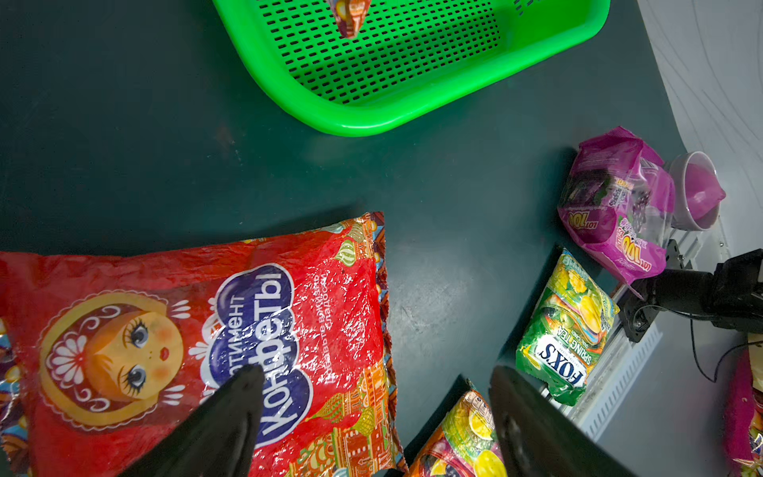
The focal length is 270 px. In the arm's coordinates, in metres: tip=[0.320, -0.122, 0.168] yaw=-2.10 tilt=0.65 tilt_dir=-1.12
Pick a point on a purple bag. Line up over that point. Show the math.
Purple bag: pixel (618, 196)
Going straight down, the gripper lands at: (318, 313)
Offset right in the picture ≈ 0.345 m
Offset up in the picture ≈ 0.102 m
Picture right, in the arm's axes = (cos(yaw), sin(yaw)) = (cos(-2.10), sin(-2.10)) = (-0.505, -0.863)
Picture up, in the arm's axes = (-sin(yaw), cos(yaw)) = (0.863, -0.505)
Move = offset right × picture right + offset up × picture up = 0.345 × (-0.505, -0.863) + 0.102 × (0.863, -0.505) = (-0.086, -0.349) m
Target = tip + move = (0.320, -0.122) + (-0.086, -0.349) = (0.234, -0.471) m
Length of the move = √((-0.086)² + (-0.349)²) = 0.359 m
Lined up before the move (within 0.02 m)? 0.359 ≥ 0.02, so no
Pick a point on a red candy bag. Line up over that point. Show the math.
Red candy bag: pixel (131, 335)
Going straight down, the gripper lands at: (318, 313)
Offset right in the picture ≈ -0.108 m
Offset up in the picture ≈ 0.000 m
Picture right, in the arm's axes = (cos(yaw), sin(yaw)) = (cos(-2.10), sin(-2.10)) = (-0.505, -0.863)
Picture up, in the arm's axes = (-sin(yaw), cos(yaw)) = (0.863, -0.505)
Move = offset right × picture right + offset up × picture up = -0.108 × (-0.505, -0.863) + 0.000 × (0.863, -0.505) = (0.055, 0.093) m
Target = tip + move = (0.320, -0.122) + (0.055, 0.093) = (0.375, -0.029) m
Length of the move = √(0.055² + 0.093²) = 0.108 m
Lined up before the move (within 0.02 m)? 0.108 ≥ 0.02, so no
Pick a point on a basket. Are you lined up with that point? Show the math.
Basket: pixel (430, 50)
Going straight down, the gripper lands at: (318, 313)
Offset right in the picture ≈ 0.127 m
Offset up in the picture ≈ 0.249 m
Picture right, in the arm's axes = (cos(yaw), sin(yaw)) = (cos(-2.10), sin(-2.10)) = (-0.505, -0.863)
Picture up, in the arm's axes = (-sin(yaw), cos(yaw)) = (0.863, -0.505)
Move = offset right × picture right + offset up × picture up = 0.127 × (-0.505, -0.863) + 0.249 × (0.863, -0.505) = (0.151, -0.235) m
Target = tip + move = (0.320, -0.122) + (0.151, -0.235) = (0.471, -0.357) m
Length of the move = √(0.151² + (-0.235)²) = 0.279 m
Lined up (within 0.02 m)? 0.279 ≥ 0.02, so no
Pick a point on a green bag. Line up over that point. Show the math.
Green bag: pixel (562, 342)
Going straight down, the gripper lands at: (318, 313)
Offset right in the picture ≈ 0.298 m
Offset up in the picture ≈ -0.062 m
Picture right, in the arm's axes = (cos(yaw), sin(yaw)) = (cos(-2.10), sin(-2.10)) = (-0.505, -0.863)
Picture up, in the arm's axes = (-sin(yaw), cos(yaw)) = (0.863, -0.505)
Move = offset right × picture right + offset up × picture up = 0.298 × (-0.505, -0.863) + (-0.062) × (0.863, -0.505) = (-0.204, -0.226) m
Target = tip + move = (0.320, -0.122) + (-0.204, -0.226) = (0.116, -0.348) m
Length of the move = √((-0.204)² + (-0.226)²) = 0.304 m
Lined up before the move (within 0.02 m)? 0.304 ≥ 0.02, so no
